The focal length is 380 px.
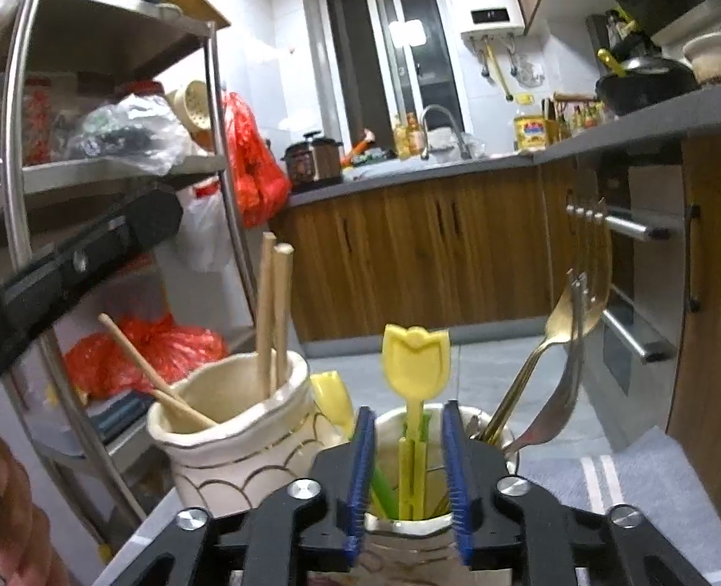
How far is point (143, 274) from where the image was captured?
0.812 m

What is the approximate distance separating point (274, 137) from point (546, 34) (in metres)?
1.511

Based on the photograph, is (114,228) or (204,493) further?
(204,493)

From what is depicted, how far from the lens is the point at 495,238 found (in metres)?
1.448

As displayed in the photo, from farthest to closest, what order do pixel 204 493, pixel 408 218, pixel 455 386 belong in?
pixel 408 218 → pixel 455 386 → pixel 204 493

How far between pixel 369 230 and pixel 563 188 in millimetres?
810

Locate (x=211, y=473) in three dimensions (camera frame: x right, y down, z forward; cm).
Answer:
(-6.1, 6.9, 12.8)

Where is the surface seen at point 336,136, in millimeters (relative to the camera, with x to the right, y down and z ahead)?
(-164, -932, 2117)

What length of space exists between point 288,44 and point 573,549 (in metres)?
2.372

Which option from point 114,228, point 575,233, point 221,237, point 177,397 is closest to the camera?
point 114,228

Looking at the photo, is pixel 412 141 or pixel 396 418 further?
pixel 412 141

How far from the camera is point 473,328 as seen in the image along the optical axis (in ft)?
5.192

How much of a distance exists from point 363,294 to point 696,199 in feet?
4.614

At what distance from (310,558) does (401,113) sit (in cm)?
228.2

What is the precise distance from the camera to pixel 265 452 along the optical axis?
134 millimetres

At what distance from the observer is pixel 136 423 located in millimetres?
526

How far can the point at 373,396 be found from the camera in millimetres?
1376

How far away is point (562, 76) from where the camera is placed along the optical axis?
1.422m

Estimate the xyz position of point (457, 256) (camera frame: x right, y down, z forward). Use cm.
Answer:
(39.7, -15.4, 151.3)

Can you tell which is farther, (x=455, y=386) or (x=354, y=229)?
(x=354, y=229)

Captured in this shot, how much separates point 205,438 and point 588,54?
6.828 ft

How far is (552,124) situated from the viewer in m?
1.501

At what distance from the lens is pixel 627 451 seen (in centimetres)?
20.2
